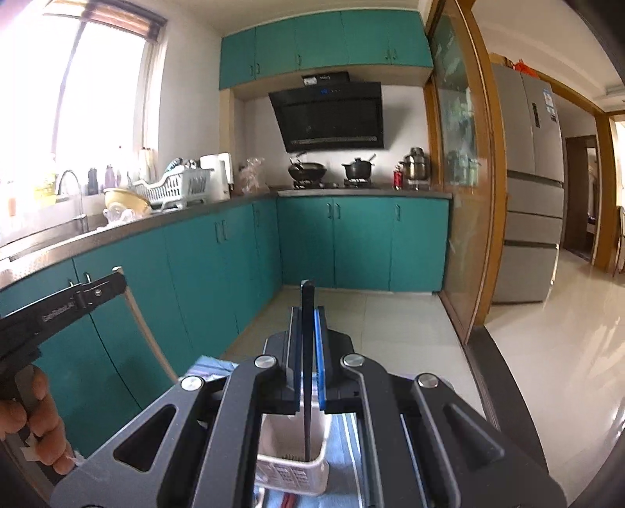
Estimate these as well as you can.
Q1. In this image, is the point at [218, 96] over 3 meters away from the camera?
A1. no

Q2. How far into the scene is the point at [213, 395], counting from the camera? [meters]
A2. approx. 0.065 meters

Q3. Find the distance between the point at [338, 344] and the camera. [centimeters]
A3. approx. 9.3 centimeters

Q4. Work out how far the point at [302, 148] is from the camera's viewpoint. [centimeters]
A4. approx. 205.6 centimeters

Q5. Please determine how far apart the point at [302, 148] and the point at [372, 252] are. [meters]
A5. approx. 1.135 meters

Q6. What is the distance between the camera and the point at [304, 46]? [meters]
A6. approx. 1.418 meters

